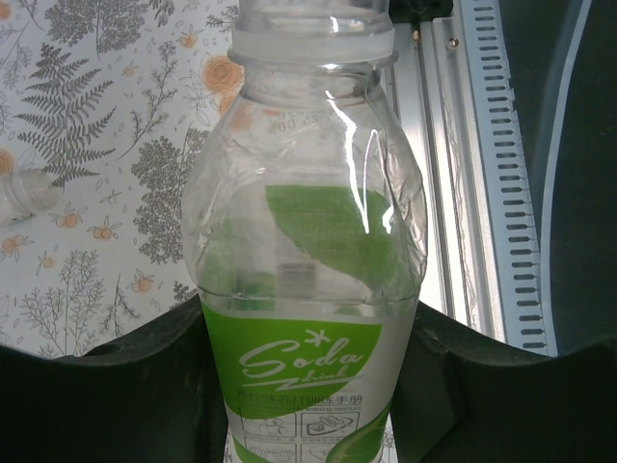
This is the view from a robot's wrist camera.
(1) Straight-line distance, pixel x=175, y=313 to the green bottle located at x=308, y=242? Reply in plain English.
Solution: Best guess: 4.3cm.
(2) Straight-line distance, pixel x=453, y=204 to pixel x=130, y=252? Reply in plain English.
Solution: Best guess: 29.2cm.
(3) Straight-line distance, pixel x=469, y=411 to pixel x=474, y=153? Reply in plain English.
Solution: Best guess: 32.3cm.
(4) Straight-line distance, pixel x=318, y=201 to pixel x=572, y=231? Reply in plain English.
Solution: Best guess: 34.0cm.
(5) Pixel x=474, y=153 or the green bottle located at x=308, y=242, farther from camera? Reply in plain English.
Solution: Farther: pixel x=474, y=153
